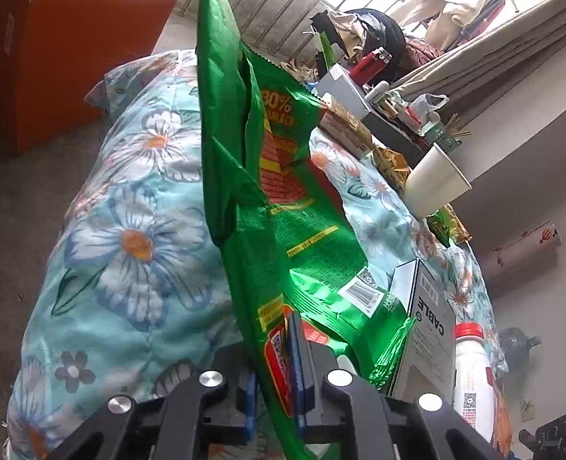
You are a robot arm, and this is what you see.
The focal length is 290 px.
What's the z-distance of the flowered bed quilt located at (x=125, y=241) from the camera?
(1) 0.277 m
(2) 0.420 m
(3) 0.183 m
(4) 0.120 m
4
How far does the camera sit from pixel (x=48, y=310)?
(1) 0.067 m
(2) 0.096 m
2
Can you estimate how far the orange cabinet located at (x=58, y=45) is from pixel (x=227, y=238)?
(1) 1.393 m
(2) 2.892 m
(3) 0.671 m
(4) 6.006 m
3
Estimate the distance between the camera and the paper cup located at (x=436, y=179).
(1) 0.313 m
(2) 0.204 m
1
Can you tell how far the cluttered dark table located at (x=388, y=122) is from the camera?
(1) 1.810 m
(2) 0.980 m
2
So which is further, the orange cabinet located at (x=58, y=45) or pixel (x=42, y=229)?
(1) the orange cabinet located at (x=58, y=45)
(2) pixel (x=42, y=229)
2
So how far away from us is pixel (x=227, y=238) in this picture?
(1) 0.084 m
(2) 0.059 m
1
